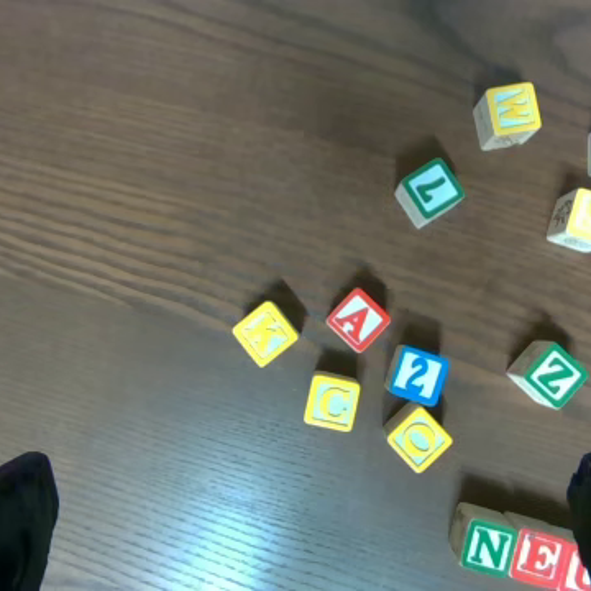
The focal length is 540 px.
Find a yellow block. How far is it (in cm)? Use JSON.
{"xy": [334, 394], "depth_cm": 32.4}
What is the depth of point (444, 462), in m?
0.350
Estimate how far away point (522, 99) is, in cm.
33.0
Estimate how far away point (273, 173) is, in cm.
36.3
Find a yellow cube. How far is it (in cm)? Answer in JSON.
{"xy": [265, 334], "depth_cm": 32.6}
